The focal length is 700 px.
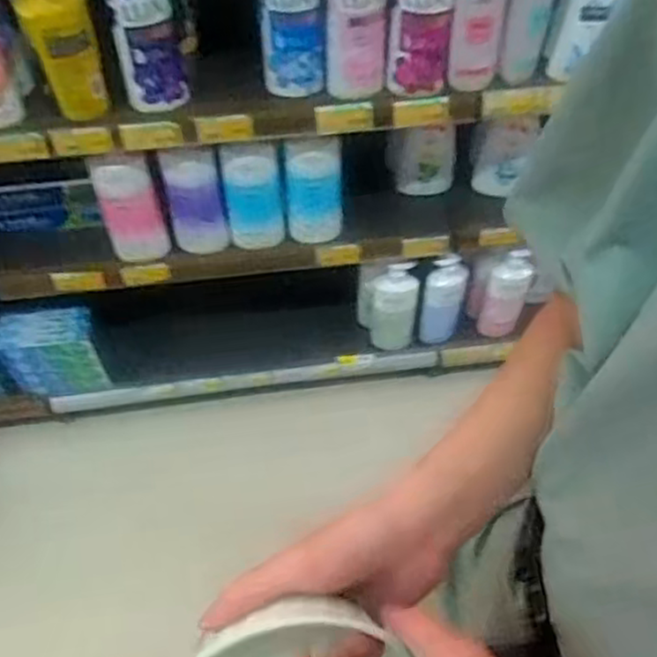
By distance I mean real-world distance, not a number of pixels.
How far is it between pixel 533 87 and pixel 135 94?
63.5 centimetres

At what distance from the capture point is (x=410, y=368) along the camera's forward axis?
1.668 m

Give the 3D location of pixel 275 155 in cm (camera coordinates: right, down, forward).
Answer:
(-9.0, -28.7, 126.0)

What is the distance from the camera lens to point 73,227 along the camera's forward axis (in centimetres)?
145.5

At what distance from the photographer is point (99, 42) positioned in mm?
1075

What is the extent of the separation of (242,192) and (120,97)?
10.33 inches

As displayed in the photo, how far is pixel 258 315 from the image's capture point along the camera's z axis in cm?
170.6

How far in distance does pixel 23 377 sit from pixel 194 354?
364mm

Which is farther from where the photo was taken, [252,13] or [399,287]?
[399,287]

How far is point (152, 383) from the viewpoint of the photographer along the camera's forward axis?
5.253ft

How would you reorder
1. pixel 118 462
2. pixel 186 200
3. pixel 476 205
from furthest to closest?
pixel 118 462, pixel 476 205, pixel 186 200

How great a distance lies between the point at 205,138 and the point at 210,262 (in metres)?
0.297

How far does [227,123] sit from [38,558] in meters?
1.020

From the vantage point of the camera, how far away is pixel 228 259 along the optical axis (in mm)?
1416

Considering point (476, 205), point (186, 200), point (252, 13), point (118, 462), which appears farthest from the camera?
point (118, 462)

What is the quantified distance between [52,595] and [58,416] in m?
0.420

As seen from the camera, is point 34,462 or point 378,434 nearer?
point 34,462

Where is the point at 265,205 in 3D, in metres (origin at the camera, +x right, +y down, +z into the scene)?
(-0.115, -0.218, 1.343)

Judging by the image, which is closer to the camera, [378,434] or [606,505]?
[606,505]

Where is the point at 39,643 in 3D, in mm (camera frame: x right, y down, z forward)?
(-619, 678, 1435)

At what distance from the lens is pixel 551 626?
1.295ft

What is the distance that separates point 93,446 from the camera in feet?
5.438

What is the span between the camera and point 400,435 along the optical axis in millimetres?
1751
